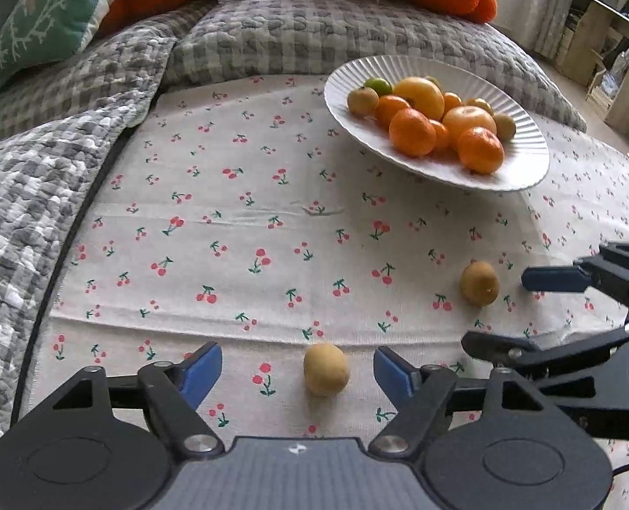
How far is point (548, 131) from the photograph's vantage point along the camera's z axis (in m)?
0.322

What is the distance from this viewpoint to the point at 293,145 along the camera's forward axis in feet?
0.902

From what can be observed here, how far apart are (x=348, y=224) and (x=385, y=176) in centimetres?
6.0

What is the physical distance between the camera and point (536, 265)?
0.214 m

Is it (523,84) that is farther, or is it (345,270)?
(523,84)

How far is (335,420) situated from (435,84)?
0.304 m

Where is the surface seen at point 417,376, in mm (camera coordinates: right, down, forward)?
(36, 41, 101)

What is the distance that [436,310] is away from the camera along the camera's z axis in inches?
7.70

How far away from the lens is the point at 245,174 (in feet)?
0.836

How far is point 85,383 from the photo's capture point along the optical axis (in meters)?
0.074

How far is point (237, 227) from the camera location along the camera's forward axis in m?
0.226

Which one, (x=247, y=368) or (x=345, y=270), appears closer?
(x=247, y=368)

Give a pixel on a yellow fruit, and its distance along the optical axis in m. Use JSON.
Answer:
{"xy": [326, 369], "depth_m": 0.157}

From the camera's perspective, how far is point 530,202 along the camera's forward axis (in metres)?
0.249

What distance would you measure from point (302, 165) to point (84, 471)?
9.94 inches

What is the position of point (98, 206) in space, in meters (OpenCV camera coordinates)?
(-0.188, -0.046, 0.236)

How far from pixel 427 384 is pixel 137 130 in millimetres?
353
